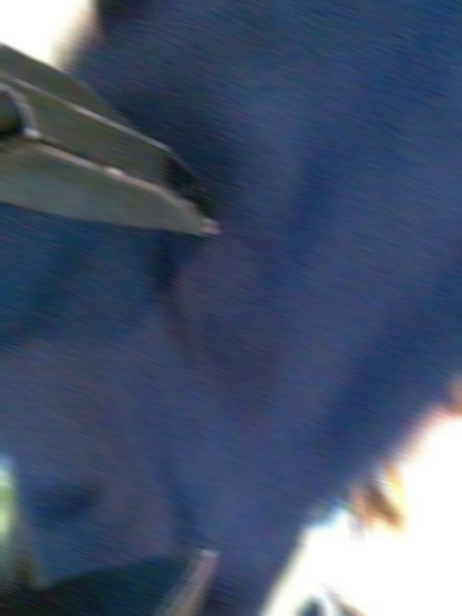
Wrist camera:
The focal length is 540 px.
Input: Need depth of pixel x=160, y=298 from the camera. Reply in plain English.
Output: Estimated at 12.2cm.
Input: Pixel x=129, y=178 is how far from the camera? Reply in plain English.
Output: 8.1cm.
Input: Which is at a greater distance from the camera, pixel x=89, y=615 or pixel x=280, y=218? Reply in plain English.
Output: That would be pixel x=280, y=218.
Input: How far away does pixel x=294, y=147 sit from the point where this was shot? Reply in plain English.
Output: Estimated at 10.0cm.
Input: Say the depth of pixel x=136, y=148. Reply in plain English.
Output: Looks like 8.2cm.
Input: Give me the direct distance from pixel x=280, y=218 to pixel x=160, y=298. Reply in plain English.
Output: My estimate is 3.3cm.
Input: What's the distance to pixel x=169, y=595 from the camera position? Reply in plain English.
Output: That's 9.0cm.
